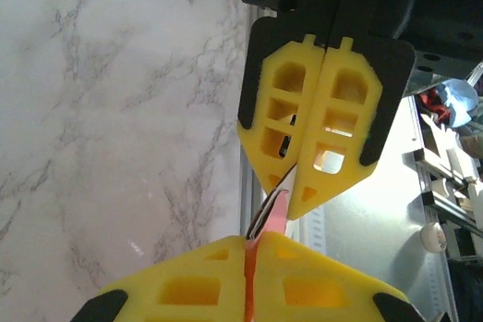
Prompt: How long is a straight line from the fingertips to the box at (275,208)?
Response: 1.9 cm.

